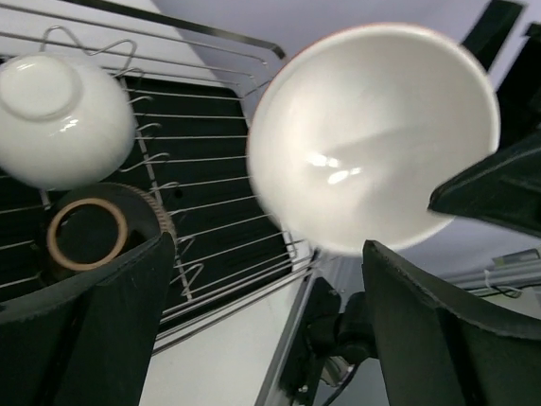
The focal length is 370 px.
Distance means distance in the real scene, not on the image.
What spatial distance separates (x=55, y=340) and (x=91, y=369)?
0.018 metres

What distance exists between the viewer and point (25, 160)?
0.280 metres

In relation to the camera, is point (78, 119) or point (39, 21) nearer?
point (78, 119)

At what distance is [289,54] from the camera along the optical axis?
23.37 inches

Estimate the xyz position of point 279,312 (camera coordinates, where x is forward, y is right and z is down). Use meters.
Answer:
(0.567, 0.014, 0.168)

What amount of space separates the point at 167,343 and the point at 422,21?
1.705 ft

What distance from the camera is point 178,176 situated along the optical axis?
44.3 cm

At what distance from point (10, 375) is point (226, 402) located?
45.3cm

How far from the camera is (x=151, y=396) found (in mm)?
401

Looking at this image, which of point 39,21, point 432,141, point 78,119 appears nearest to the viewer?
point 432,141

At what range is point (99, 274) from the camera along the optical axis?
102mm

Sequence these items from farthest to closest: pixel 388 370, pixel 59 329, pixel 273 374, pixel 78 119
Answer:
pixel 273 374, pixel 78 119, pixel 388 370, pixel 59 329

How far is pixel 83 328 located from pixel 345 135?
5.82 inches

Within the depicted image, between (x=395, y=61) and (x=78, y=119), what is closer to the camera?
(x=395, y=61)

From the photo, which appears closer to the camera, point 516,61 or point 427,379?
point 427,379

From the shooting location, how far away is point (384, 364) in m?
0.117

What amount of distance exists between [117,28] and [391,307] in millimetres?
469

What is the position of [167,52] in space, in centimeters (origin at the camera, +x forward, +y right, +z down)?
(55.7, -15.4, -22.6)

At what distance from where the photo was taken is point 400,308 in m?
0.100

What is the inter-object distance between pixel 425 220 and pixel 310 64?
0.312ft

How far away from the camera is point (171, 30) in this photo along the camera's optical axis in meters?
0.577

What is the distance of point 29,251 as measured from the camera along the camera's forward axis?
1.046 ft

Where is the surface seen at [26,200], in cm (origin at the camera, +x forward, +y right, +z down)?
(32.9, -21.4, -0.2)
